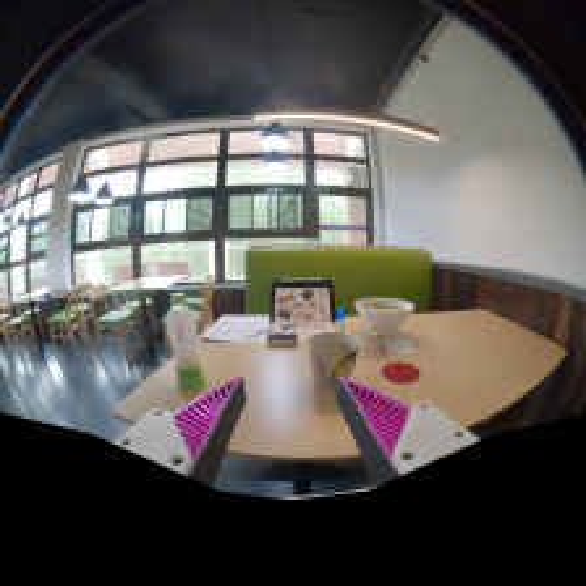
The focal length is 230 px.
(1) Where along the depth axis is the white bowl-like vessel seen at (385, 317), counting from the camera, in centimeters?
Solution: Around 65.1 cm
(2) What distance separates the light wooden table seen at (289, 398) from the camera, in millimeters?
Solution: Around 399 mm
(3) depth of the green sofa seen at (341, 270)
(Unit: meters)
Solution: Around 1.410 m
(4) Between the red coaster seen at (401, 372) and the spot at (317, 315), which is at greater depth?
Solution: The spot at (317, 315)
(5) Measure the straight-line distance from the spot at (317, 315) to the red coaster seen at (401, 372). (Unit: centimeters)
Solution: Around 45.2 cm
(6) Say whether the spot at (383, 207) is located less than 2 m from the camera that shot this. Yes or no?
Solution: No
